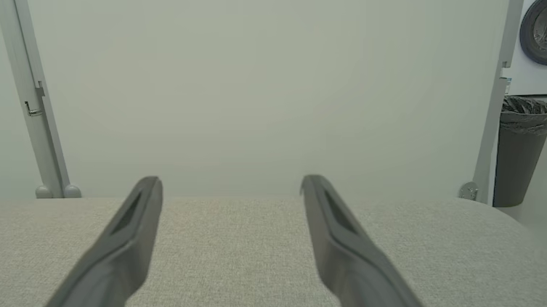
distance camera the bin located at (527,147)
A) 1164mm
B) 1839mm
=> A
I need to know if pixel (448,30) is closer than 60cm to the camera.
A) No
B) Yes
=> A
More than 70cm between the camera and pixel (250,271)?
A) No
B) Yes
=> A
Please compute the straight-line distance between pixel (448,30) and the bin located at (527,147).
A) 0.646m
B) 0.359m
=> A
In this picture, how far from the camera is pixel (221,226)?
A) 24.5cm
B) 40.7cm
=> B
